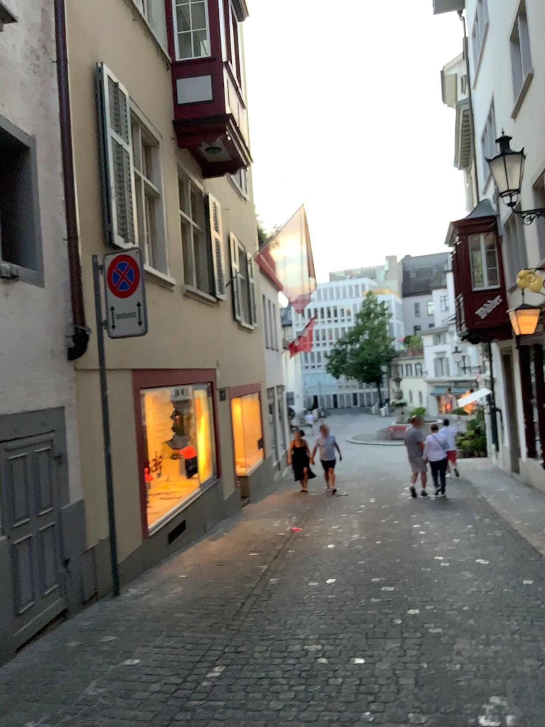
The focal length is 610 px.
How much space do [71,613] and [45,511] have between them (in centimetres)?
97

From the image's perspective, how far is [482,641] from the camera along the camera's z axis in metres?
3.91

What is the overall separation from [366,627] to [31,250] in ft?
11.8

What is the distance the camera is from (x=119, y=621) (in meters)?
4.73

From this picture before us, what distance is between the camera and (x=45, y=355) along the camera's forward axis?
15.3 feet

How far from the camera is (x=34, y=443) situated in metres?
4.53

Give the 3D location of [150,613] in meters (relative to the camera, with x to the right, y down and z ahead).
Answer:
(-0.97, 2.08, 4.91)

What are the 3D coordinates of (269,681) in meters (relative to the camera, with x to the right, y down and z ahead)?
(-0.01, 1.86, 3.48)

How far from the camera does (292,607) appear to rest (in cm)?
481

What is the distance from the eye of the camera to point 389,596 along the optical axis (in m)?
4.92

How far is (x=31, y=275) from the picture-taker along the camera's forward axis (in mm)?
4461

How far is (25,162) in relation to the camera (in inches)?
173

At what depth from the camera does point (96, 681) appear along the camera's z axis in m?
3.60

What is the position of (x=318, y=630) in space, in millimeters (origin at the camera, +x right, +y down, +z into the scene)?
(326, 1922, 4266)
